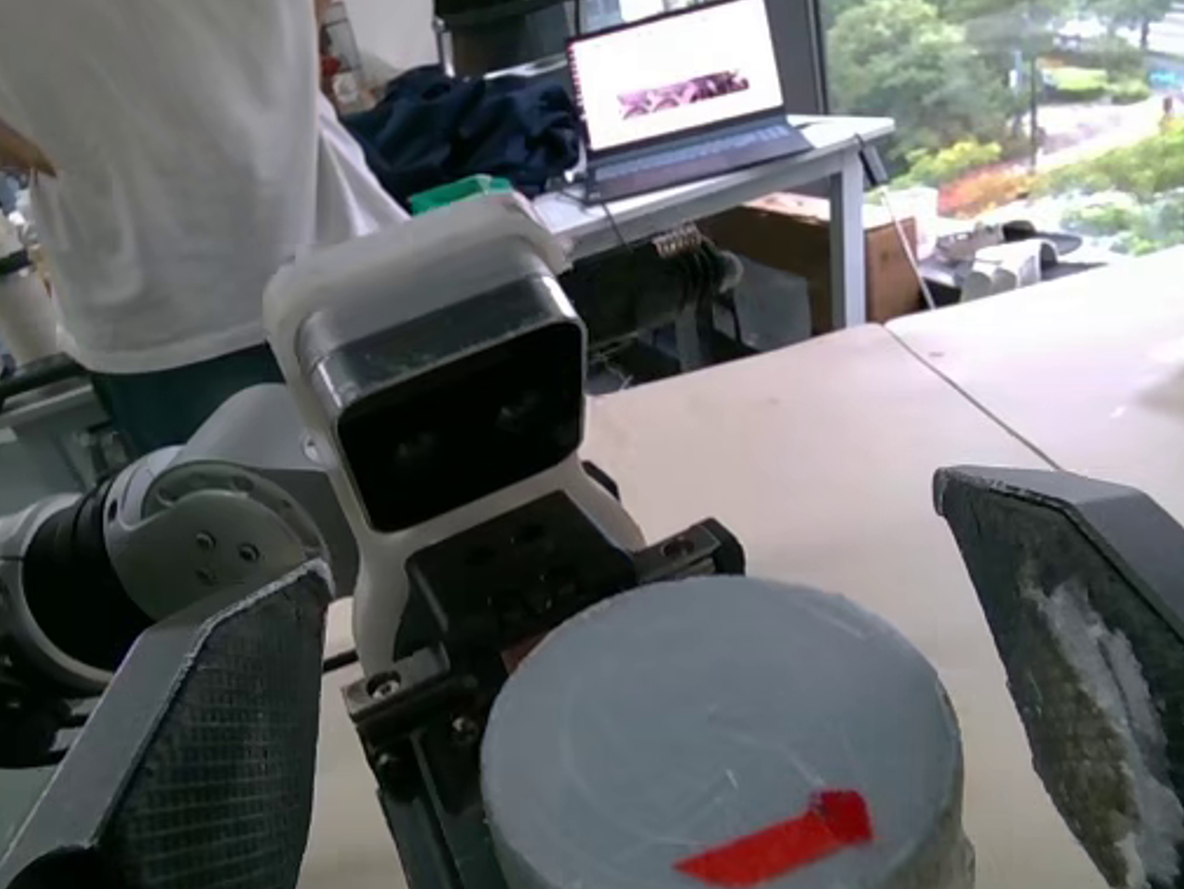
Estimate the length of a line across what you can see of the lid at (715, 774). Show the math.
True size ≈ 4.0 cm
Edge pixels: (484, 797), (963, 750)
Apparent size = √((963 − 484)² + (797 − 750)²) = 481 px
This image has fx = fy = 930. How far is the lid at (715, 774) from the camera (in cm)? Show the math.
Distance from the camera = focal length × true size ÷ apparent size = 930 × 4.0 ÷ 481 = 7.7 cm
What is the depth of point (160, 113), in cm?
90.9
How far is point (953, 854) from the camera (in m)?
0.07
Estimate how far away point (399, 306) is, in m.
0.14
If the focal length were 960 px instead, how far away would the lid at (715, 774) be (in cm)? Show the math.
Distance from the camera = focal length × true size ÷ apparent size = 960 × 4.0 ÷ 481 = 8.0 cm
